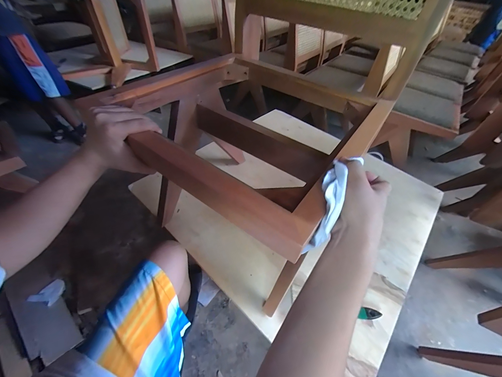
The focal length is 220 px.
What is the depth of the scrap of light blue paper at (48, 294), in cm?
89.9
